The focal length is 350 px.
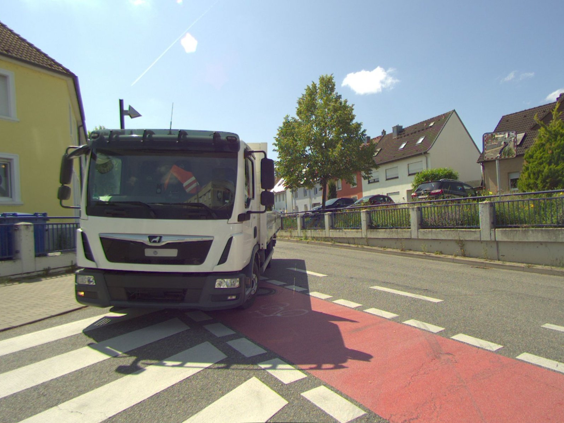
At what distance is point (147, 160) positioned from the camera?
6.14 meters

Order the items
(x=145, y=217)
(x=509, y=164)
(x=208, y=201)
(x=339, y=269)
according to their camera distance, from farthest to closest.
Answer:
(x=509, y=164) > (x=339, y=269) > (x=208, y=201) > (x=145, y=217)

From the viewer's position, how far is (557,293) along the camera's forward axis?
6.56 metres

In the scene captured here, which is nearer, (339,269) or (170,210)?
(170,210)

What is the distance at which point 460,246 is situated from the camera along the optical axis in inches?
451

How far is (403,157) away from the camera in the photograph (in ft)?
133

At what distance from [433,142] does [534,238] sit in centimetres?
3083

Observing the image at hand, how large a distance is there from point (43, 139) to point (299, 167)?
13988 millimetres

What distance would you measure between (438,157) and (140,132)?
127 ft

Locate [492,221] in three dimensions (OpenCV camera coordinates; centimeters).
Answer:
(651, 28, 1067)

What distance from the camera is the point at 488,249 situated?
422 inches

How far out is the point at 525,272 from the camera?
29.4 feet

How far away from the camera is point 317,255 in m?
11.9

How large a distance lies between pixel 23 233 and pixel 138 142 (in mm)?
5659

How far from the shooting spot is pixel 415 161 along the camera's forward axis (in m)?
39.0

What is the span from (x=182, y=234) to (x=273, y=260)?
6.24m

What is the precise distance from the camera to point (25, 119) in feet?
44.5

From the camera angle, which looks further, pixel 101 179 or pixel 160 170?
pixel 160 170

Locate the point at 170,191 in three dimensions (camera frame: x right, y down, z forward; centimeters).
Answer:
(-191, -33, 594)

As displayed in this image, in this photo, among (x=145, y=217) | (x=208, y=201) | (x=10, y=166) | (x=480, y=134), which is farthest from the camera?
(x=10, y=166)

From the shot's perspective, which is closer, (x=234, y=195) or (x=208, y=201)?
(x=234, y=195)

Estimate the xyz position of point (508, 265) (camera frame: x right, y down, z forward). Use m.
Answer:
(6.46, 1.49, 9.81)

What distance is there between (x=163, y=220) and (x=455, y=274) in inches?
286
